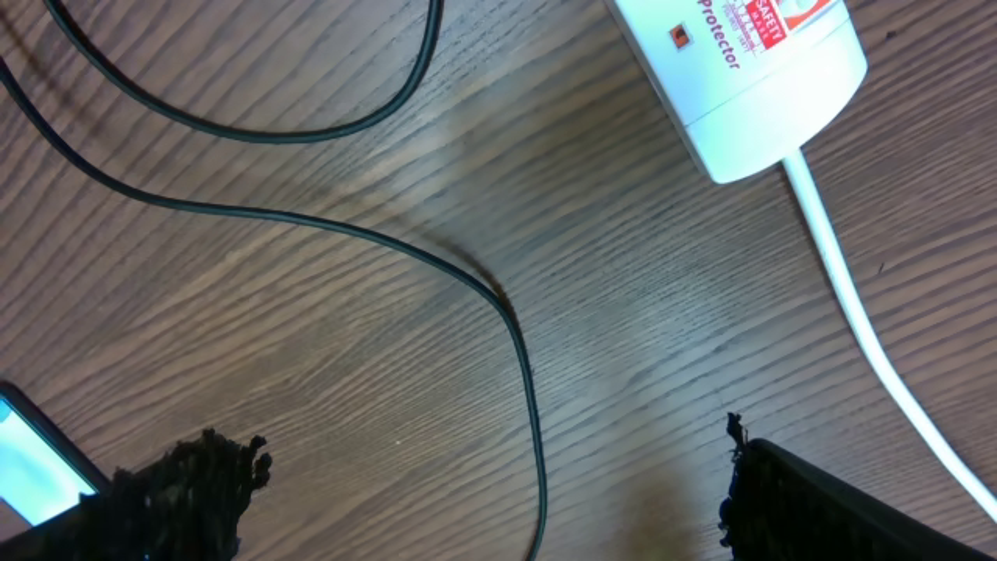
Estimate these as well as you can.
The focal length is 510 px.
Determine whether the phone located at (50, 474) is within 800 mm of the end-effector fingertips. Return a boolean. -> True
